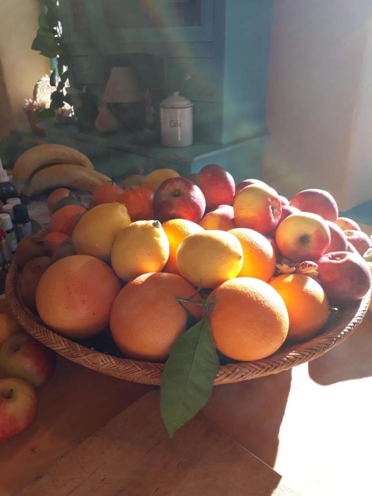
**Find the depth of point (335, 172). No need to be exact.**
Approx. 139 cm.

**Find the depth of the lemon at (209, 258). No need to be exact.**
Approx. 60 cm.

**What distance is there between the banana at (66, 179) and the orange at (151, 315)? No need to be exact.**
Approx. 76 cm.

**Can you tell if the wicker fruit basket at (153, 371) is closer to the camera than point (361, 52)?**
Yes.

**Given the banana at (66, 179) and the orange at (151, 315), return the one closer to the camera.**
The orange.

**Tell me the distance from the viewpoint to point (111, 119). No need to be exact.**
Approx. 155 cm.

